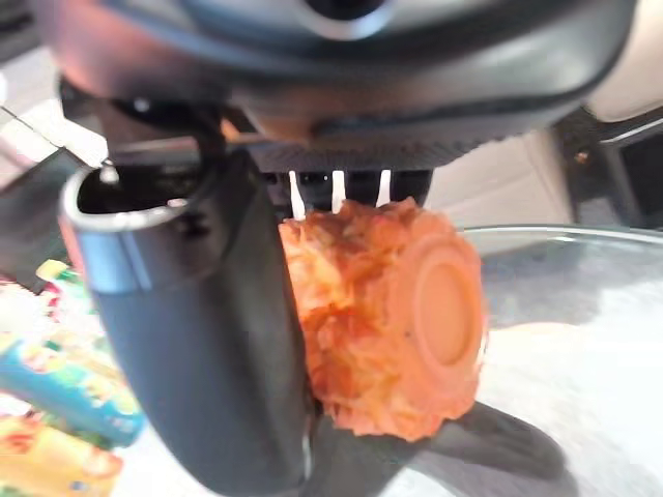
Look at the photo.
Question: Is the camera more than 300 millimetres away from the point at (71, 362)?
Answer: Yes.

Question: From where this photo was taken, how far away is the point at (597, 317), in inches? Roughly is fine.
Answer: The depth is 5 inches.

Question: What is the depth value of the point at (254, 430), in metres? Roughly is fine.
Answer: Its depth is about 0.07 metres.

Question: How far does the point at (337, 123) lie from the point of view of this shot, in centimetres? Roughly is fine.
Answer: The point at (337, 123) sits about 5 centimetres away.

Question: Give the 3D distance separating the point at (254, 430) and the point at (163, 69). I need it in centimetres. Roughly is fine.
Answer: Somewhere around 7 centimetres.

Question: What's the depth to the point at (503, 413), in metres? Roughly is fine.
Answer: Roughly 0.11 metres from the viewpoint.

